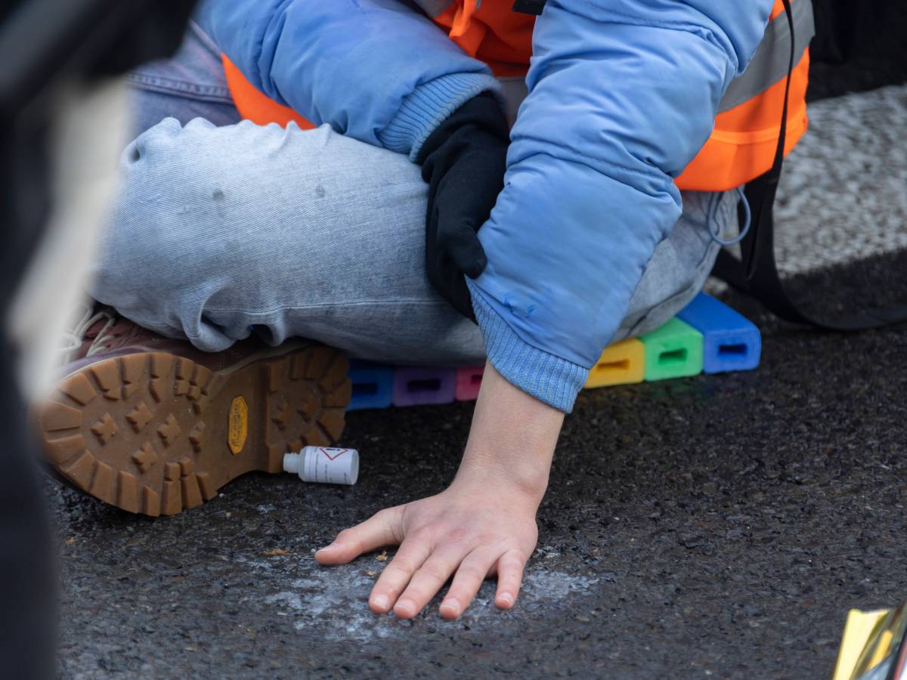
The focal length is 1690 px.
Looking through the camera, the rainbow foam mat at 617,366 is about 1.70 m away.
Along its longest axis, the blue ribbed cuff at 527,360 measures 0.13 m.
Measured in 3D, the distance from the black glove at 462,194 to the brown leather hiking boot at 184,412 is 0.30 m.
The scene depth at the black glove at 462,194 is 1.41 m.
From one end to the other, the brown leather hiking boot at 184,412 is roughly 0.26 m.
The blue ribbed cuff at 527,360 appears at a camera distance of 1.36 m.
